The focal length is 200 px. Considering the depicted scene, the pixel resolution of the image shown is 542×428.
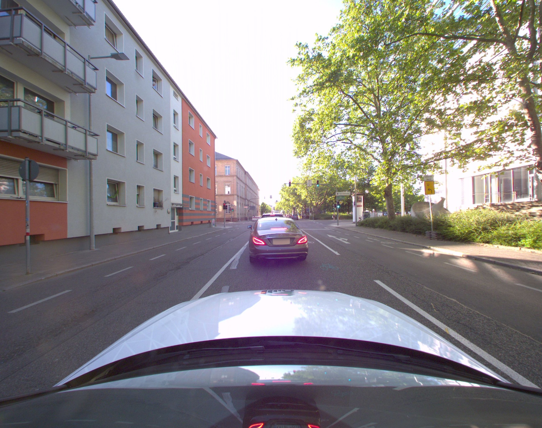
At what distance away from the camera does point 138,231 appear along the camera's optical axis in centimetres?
1285

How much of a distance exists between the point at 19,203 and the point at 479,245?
17229 mm

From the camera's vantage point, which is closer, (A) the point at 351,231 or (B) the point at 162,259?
(B) the point at 162,259

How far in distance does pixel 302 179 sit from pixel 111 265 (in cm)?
4457

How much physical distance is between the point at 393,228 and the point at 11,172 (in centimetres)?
2015

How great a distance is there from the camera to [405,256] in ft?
23.7

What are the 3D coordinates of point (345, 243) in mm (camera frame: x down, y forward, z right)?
(1569, 10554, 3673)

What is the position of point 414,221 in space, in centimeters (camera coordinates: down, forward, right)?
(53, 1284, 888)

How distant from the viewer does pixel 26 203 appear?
690 cm

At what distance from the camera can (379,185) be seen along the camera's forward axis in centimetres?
1783

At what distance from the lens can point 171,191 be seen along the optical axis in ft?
54.0

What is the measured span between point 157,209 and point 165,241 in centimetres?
318

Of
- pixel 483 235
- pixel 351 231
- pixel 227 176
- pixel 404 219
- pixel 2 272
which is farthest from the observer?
pixel 227 176

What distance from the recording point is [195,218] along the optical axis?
20.8 metres

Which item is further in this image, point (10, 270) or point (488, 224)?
point (488, 224)

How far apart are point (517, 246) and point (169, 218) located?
19.2 m

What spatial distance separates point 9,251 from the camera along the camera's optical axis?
6559 millimetres

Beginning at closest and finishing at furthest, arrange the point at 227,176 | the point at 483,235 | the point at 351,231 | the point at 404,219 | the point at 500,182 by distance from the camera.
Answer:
the point at 483,235
the point at 404,219
the point at 351,231
the point at 500,182
the point at 227,176

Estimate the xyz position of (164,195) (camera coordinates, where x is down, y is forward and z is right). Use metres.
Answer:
(-1.27, 15.33, -8.33)

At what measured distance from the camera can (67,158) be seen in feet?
26.6

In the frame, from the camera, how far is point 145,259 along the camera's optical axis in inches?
297

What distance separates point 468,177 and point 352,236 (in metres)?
19.8
